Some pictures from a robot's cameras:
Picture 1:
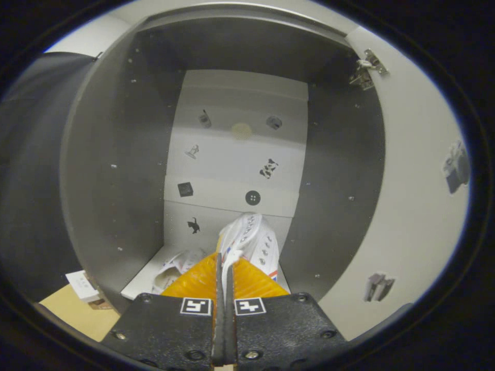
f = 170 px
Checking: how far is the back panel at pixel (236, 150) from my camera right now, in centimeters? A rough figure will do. Roughly 42 centimeters.
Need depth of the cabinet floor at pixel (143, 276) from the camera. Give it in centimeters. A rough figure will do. Roughly 27 centimeters.
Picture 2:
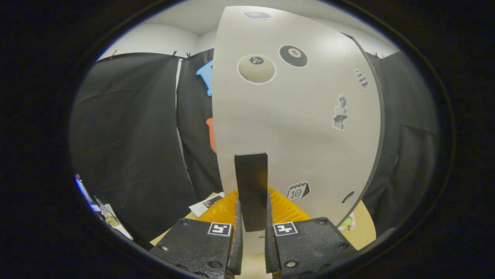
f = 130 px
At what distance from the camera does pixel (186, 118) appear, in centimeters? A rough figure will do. Roughly 89 centimeters.
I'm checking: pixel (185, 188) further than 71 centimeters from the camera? Yes.
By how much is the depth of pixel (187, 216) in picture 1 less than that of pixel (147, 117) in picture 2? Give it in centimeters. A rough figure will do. 28 centimeters.
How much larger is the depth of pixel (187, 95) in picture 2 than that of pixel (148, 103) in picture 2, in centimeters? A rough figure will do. Roughly 18 centimeters.
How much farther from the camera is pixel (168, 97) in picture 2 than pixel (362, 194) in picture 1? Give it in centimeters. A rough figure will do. 62 centimeters.
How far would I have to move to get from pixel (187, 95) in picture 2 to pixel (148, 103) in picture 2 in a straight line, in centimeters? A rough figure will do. Roughly 33 centimeters.
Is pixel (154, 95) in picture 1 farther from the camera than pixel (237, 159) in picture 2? Yes.
